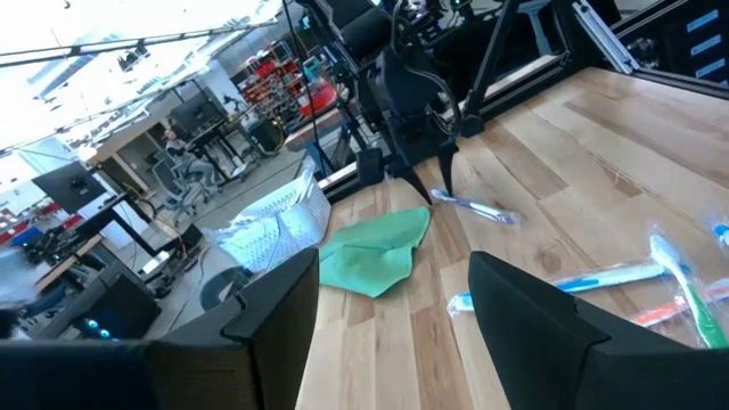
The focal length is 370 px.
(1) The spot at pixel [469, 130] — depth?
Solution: about 49.7cm
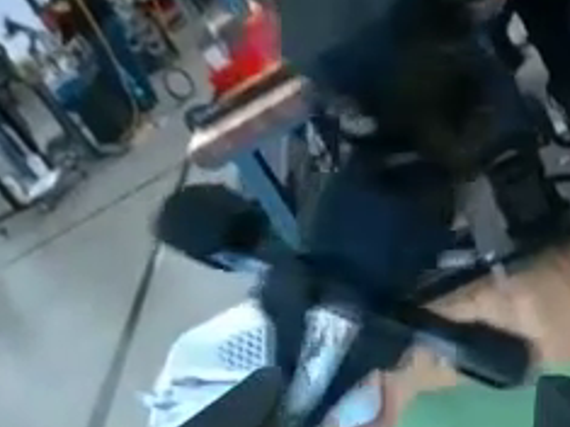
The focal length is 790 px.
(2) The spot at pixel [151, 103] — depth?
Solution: about 573.2cm
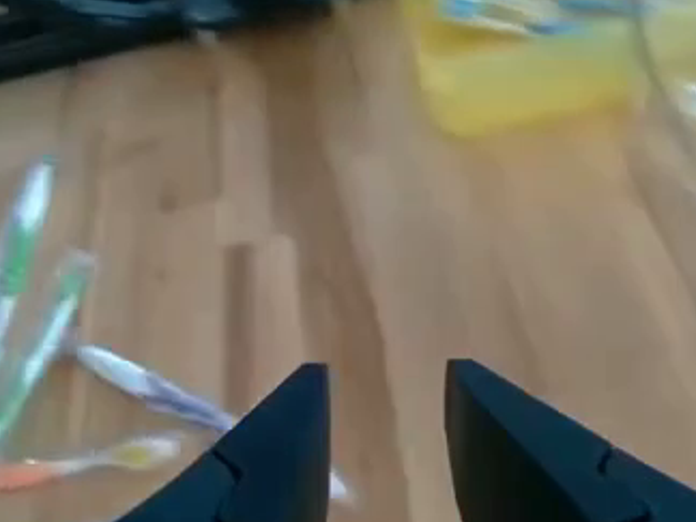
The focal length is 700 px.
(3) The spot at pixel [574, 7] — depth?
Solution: about 46.3cm
